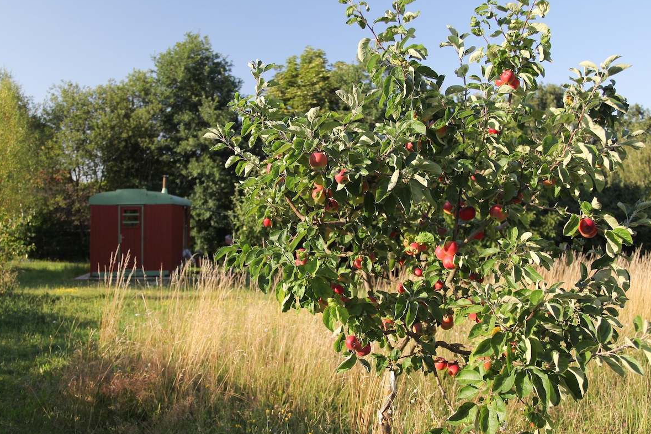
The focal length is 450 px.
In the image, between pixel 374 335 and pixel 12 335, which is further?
pixel 12 335

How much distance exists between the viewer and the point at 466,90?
1635 mm

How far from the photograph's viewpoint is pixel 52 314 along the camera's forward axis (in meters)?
5.70

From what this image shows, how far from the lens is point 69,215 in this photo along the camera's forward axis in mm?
15492

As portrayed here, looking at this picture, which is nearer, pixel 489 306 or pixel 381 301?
pixel 489 306

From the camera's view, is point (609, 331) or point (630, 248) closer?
point (609, 331)

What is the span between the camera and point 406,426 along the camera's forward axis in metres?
2.66

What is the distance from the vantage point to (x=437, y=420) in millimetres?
2704

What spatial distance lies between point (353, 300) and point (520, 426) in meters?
1.73

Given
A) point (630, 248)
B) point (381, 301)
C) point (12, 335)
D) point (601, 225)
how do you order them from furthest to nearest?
point (630, 248) → point (12, 335) → point (381, 301) → point (601, 225)

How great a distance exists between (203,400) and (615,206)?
473 inches

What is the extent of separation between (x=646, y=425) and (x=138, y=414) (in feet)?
10.3

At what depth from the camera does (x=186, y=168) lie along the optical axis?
15.2 metres

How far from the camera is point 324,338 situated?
3.46 meters

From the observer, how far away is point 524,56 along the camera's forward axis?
1.83 metres

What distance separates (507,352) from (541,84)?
28.2m

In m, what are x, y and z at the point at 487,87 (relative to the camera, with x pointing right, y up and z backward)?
(0.56, 0.45, -1.59)

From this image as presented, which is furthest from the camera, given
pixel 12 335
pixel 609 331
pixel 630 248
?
pixel 630 248

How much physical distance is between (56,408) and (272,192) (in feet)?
7.48

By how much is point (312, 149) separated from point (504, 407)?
98 centimetres

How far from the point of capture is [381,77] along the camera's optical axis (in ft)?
5.46

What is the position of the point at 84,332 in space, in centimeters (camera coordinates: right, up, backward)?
(-257, -123, -484)

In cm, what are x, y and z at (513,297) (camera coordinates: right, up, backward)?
(56, -24, -136)
